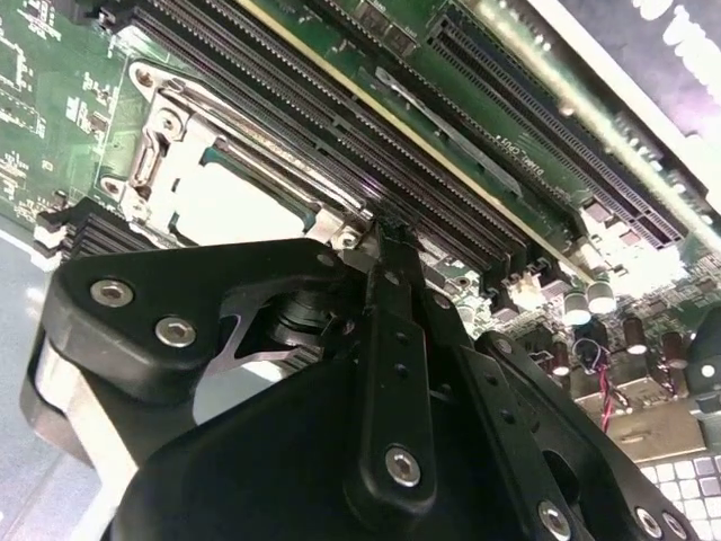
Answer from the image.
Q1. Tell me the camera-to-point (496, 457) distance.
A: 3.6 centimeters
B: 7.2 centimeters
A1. B

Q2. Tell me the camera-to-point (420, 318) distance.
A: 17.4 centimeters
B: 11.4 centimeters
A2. B

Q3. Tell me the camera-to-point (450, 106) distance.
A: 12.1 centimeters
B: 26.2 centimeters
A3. A

